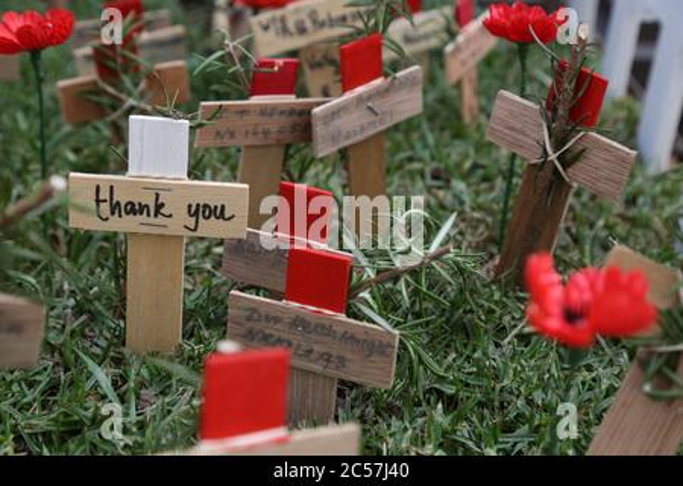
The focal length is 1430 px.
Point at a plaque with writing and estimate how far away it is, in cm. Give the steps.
Pixel: (158, 205)
Edges: (70, 199), (246, 211)
Apparent span = √((246 − 70)² + (211 − 199)²) = 176 px
Physical span ≈ 11.9 cm
Distance = focal length × physical span / apparent span = 1430 × 11.9 / 176 = 96.7 cm
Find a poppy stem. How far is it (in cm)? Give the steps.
Pixel: (513, 155)
Edges: (501, 246), (525, 44)
Apparent span = √((525 − 501)² + (246 − 44)²) = 203 px
Physical span ≈ 15.7 cm
Distance = focal length × physical span / apparent span = 1430 × 15.7 / 203 = 110.6 cm
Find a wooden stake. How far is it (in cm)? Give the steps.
Pixel: (155, 224)
Edges: (155, 117), (158, 351)
Apparent span = √((158 − 155)² + (351 − 117)²) = 234 px
Physical span ≈ 15.7 cm
Distance = focal length × physical span / apparent span = 1430 × 15.7 / 234 = 95.9 cm
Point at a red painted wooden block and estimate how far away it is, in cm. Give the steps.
Pixel: (245, 392)
Edges: (201, 435), (289, 351)
Apparent span = √((289 − 201)² + (435 − 351)²) = 122 px
Physical span ≈ 6.7 cm
Distance = focal length × physical span / apparent span = 1430 × 6.7 / 122 = 78.5 cm
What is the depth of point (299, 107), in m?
1.102
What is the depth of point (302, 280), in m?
0.915
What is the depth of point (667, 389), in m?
0.861
